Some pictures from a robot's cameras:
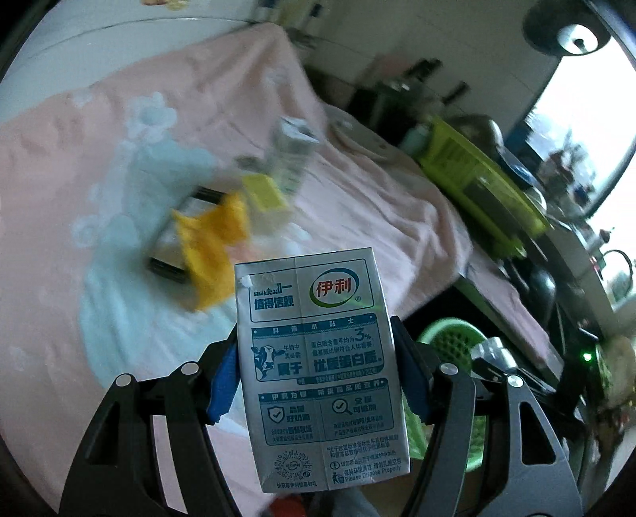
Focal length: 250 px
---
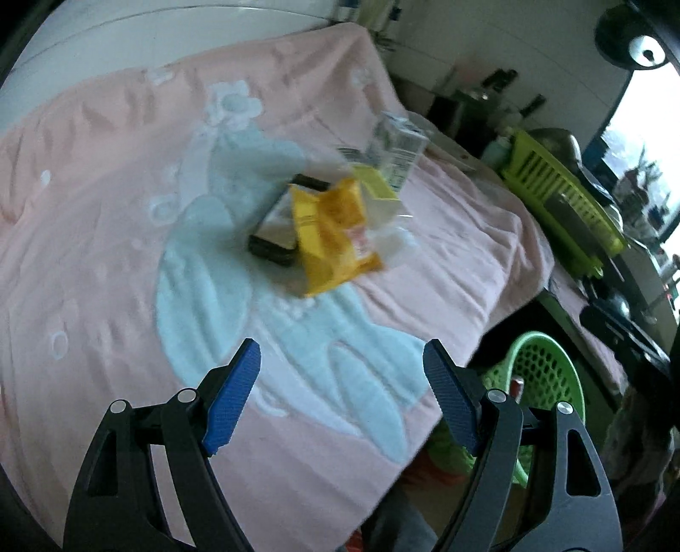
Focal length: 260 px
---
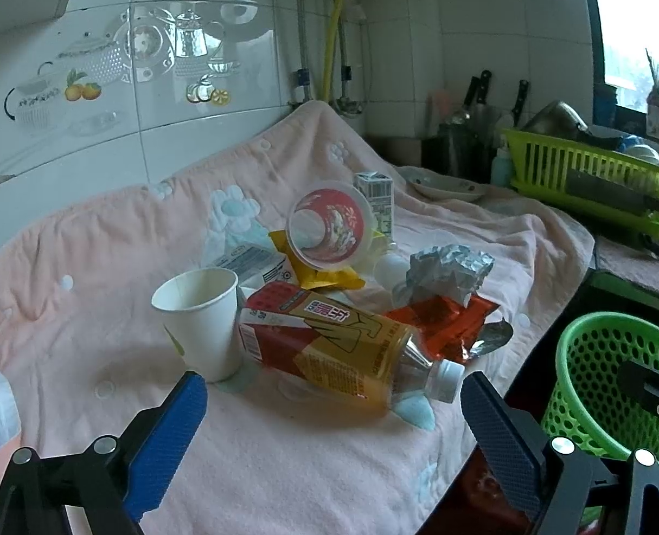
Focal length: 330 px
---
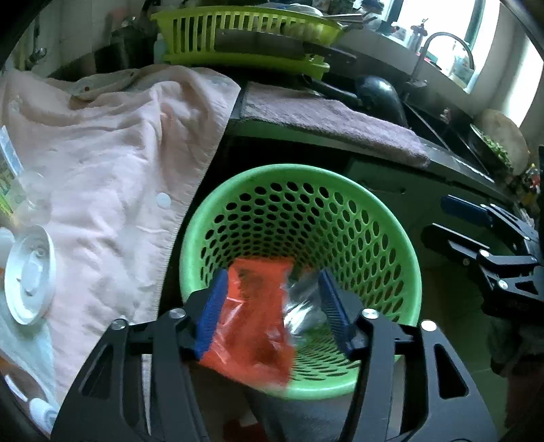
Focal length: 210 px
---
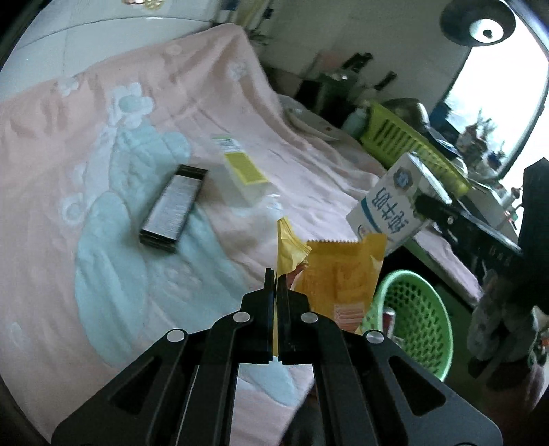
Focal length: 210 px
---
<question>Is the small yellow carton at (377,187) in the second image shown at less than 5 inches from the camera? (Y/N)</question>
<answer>N</answer>
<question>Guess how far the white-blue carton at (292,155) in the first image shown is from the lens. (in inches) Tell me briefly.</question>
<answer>It's 10.1 inches away.</answer>
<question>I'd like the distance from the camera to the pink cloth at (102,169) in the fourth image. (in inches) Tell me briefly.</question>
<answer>The pink cloth at (102,169) in the fourth image sits about 6.6 inches away.</answer>
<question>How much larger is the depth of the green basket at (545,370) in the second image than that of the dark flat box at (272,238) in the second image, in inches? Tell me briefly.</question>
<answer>About 5.6 inches further away.</answer>
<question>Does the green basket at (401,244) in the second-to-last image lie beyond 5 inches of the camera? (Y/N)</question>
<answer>Y</answer>
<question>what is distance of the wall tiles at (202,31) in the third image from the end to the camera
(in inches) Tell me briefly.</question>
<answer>About 18.7 inches from the camera.</answer>
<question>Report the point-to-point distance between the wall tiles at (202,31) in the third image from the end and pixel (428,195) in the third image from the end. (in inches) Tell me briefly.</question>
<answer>approx 22.4 inches</answer>
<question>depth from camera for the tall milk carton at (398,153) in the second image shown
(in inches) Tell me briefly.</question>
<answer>About 10.5 inches.</answer>
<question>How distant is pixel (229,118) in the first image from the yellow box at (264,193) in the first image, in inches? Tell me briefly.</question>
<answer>Around 9.9 inches.</answer>
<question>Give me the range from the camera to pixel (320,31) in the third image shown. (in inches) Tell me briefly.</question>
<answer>About 26.4 inches.</answer>
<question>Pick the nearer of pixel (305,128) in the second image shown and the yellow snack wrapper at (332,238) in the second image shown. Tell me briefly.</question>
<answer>The yellow snack wrapper at (332,238) in the second image shown is the nearer one.</answer>
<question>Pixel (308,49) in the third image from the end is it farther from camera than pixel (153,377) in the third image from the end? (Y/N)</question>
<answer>Y</answer>
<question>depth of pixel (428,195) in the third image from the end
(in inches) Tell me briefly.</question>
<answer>Somewhere near 26.7 inches.</answer>
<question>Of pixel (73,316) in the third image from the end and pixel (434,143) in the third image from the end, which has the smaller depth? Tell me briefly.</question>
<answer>Pixel (73,316) in the third image from the end is in front.</answer>
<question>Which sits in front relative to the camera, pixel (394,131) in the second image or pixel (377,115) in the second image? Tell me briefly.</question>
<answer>Pixel (394,131) in the second image is in front.</answer>
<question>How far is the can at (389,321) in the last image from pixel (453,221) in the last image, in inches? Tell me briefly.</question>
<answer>About 11.1 inches, straight-line.</answer>
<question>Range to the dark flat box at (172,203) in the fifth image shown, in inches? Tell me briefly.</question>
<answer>Approximately 8.4 inches.</answer>
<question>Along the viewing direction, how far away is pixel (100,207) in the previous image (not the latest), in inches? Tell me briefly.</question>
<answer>Pixel (100,207) in the previous image (not the latest) sits about 5.7 inches away.</answer>
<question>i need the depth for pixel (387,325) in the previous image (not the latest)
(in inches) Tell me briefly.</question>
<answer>2.6 inches, roughly.</answer>
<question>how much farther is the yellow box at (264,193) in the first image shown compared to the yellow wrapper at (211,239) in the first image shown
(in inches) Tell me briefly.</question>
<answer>Around 1.7 inches, I think.</answer>
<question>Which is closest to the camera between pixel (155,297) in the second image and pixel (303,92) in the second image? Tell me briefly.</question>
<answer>Looks like pixel (155,297) in the second image.</answer>
